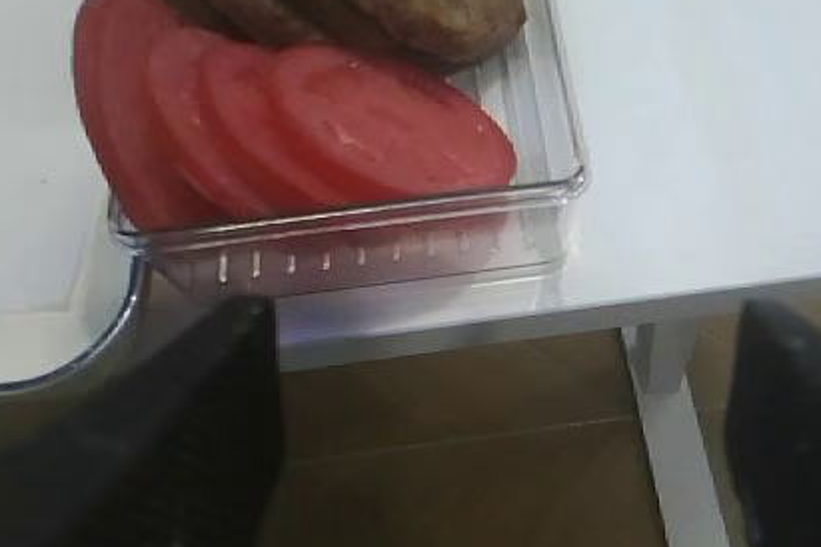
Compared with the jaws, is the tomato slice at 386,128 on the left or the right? Left
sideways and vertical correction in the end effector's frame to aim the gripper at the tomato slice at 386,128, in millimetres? Left by 36 millimetres, down by 30 millimetres
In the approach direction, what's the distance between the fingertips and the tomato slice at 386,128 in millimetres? 177 millimetres
